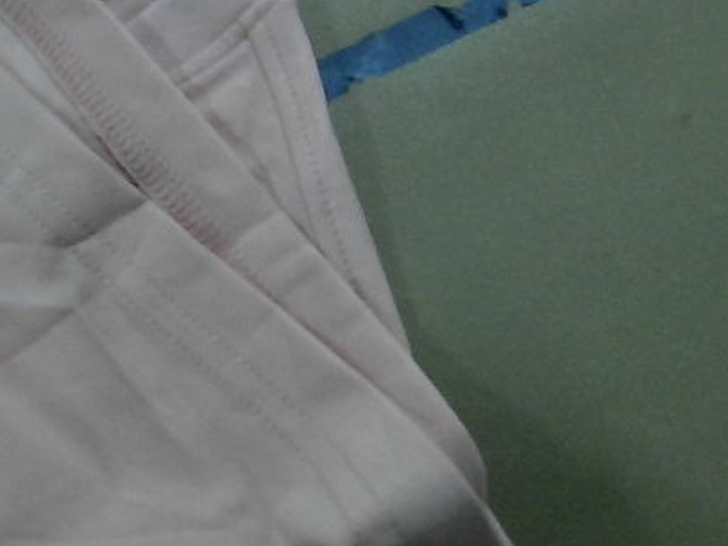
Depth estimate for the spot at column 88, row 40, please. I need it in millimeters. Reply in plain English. From the viewpoint of this photo, the spot at column 88, row 40 is 179 millimeters away.
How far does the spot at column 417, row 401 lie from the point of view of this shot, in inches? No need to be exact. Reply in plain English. Along the camera's viewing axis, the spot at column 417, row 401 is 6 inches out.
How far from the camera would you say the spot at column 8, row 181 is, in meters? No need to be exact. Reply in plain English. The z-distance from the camera to the spot at column 8, row 181 is 0.18 meters.
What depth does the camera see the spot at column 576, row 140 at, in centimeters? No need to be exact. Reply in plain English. The estimated depth of the spot at column 576, row 140 from the camera is 18 centimeters.
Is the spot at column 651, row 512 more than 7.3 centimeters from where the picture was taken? yes
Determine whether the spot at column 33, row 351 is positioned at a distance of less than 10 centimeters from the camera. no
